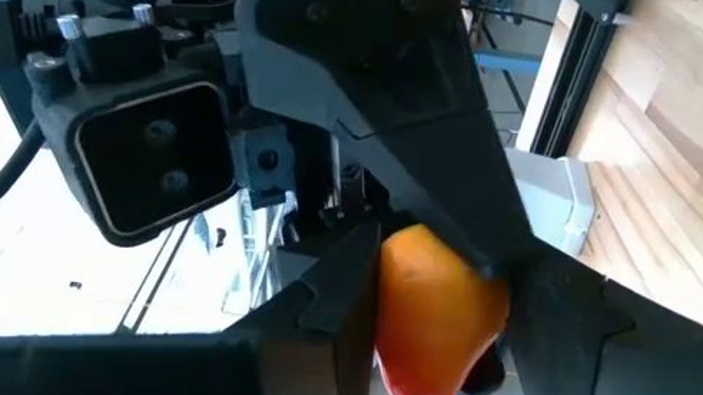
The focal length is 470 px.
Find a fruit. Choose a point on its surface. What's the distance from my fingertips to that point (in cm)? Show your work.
Where the fingertips would meet: at (439, 247), depth: about 11.0 cm
Fruit: at (441, 306), depth: about 8.5 cm
Ahead = object depth - fingertip depth = 8.5 - 11.0 = -2.5 cm
Right of the fingertips: about -0.2 cm
Down from the fingertips: about 0.7 cm
Total distance = sqrt(ahead^2 + right^2 + down^2) = sqrt((-2.5)^2 + (-0.2)^2 + 0.7^2) = 2.6 cm
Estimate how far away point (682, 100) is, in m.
0.403
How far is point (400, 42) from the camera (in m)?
0.121
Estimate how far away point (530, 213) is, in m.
0.541
